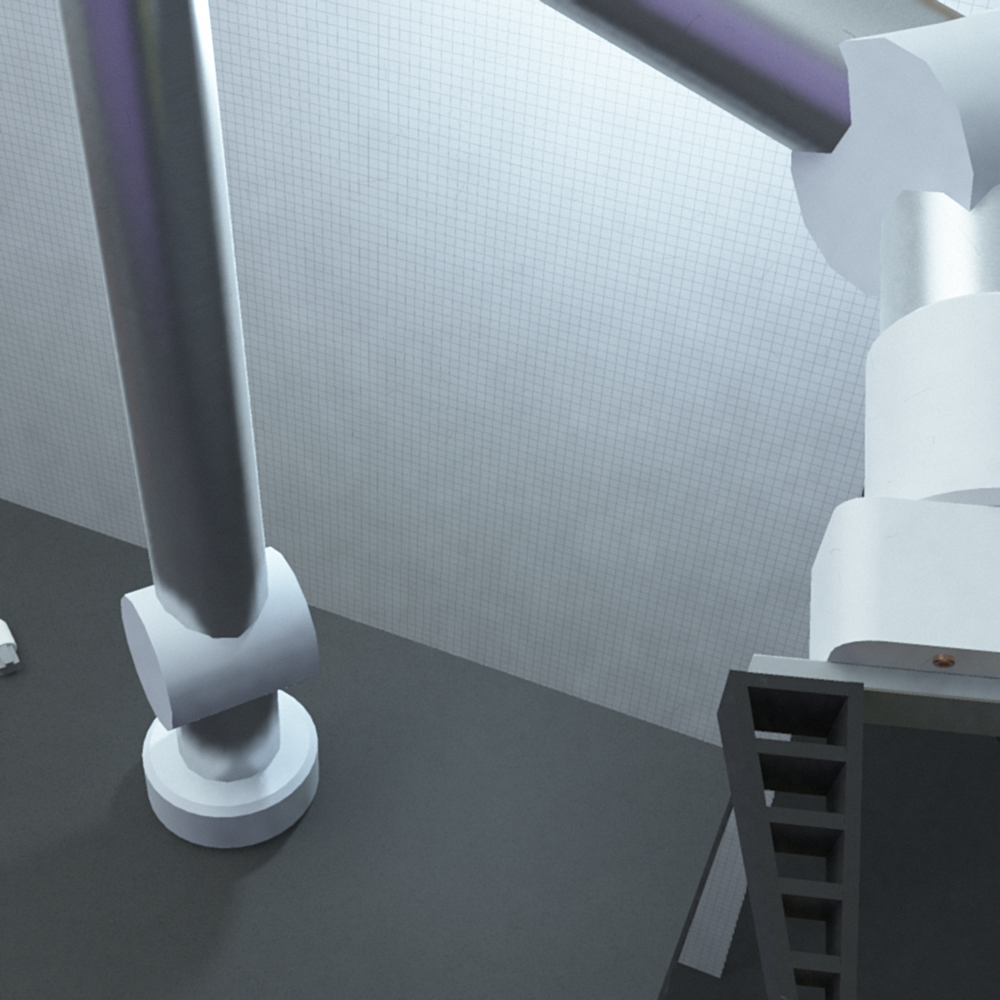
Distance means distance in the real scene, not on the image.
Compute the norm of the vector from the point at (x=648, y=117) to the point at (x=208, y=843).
558 mm
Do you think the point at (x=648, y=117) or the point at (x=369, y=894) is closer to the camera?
The point at (x=369, y=894)
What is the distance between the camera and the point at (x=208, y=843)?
778 mm
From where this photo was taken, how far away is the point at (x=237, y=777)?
774 mm
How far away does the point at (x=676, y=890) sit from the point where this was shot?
781 mm
